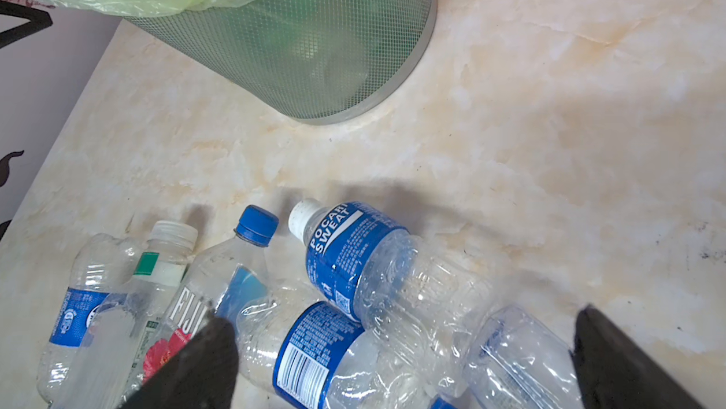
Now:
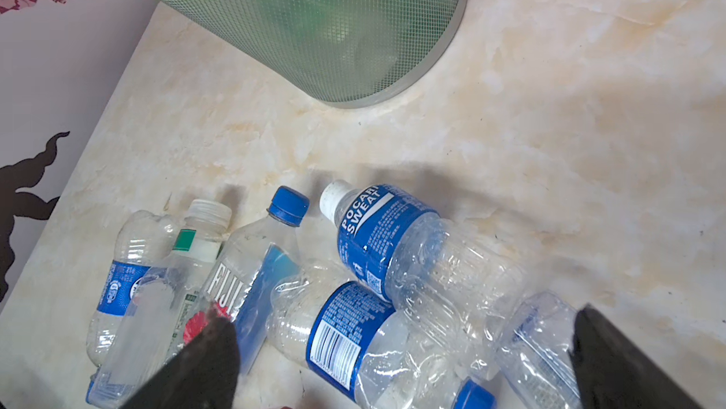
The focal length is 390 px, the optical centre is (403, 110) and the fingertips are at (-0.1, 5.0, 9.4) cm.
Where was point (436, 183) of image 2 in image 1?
[406, 199]
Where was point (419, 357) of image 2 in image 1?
[388, 377]
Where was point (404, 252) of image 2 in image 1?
[373, 270]
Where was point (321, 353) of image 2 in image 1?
[288, 378]
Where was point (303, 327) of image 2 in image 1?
[270, 351]
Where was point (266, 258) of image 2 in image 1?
[232, 280]
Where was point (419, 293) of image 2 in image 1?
[387, 311]
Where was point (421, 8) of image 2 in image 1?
[391, 26]
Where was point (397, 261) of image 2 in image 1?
[366, 279]
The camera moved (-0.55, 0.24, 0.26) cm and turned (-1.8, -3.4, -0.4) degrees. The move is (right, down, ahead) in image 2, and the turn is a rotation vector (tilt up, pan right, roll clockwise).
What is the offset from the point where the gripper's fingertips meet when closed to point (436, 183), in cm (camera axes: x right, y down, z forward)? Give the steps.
Same point in image 1: (406, 199)
Lens distortion: small
Without the rotation = (406, 199) rotated by (1.8, 3.4, 0.4) degrees = (429, 186)
Parallax in x = 429 − 436 = -7 px, too small to triangulate
Estimated depth ≈ 31.2 cm
Right of the camera ≈ 2.6 cm
Down from the camera ≈ 5.5 cm
Offset = (right, down, depth) − fingertips = (2.6, 5.5, 31.2) − (-0.1, 5.0, 9.4) = (2.7, 0.5, 21.8) cm
Between the fingers? no
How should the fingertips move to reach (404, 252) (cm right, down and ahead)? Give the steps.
Same point in image 1: (373, 270)
Lens distortion: small, but non-square pixels can throw off triangulation
Estimated depth ≈ 24.1 cm
Right of the camera ≈ 0.0 cm
Down from the camera ≈ 8.3 cm
Offset = (right, down, depth) − fingertips = (0.0, 8.3, 24.1) − (-0.1, 5.0, 9.4) = (0.1, 3.3, 14.7) cm
Between the fingers? no
